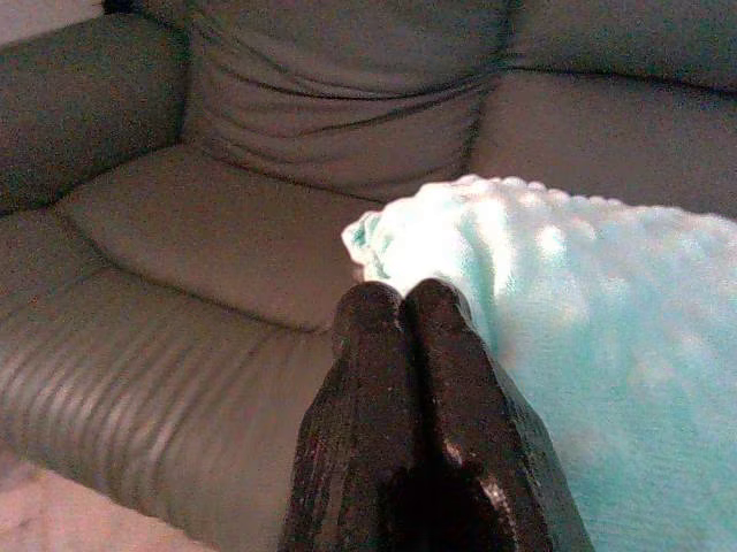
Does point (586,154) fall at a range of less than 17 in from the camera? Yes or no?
No
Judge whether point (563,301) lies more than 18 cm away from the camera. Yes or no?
No
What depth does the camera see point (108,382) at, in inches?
Roughly 20.9 in
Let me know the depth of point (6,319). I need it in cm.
Roughly 57.1 cm
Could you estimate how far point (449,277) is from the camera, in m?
Roughly 0.110 m
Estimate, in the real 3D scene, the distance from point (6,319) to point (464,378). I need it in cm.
Roughly 68.8 cm
